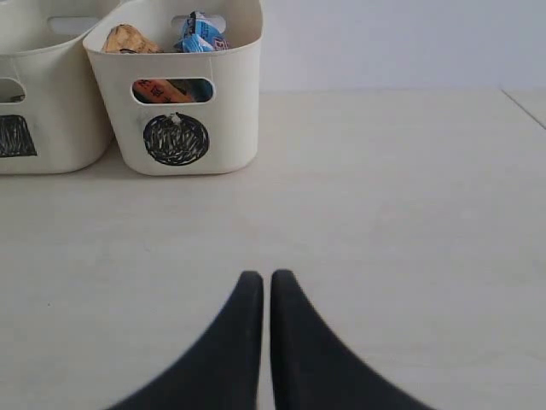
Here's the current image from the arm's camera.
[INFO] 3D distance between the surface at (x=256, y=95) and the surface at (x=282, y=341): 39.3 centimeters.
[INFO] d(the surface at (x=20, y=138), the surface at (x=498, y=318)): 47.2 centimeters.
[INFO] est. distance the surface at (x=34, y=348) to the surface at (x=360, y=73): 55.4 centimeters.
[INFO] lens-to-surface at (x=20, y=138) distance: 44.4 centimeters.
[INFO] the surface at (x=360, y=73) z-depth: 65.9 centimeters.
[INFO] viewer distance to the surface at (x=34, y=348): 30.2 centimeters.
